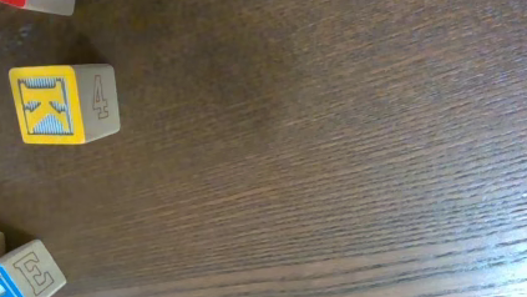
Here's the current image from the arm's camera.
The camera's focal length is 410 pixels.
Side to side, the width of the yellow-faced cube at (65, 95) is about 4 cm.
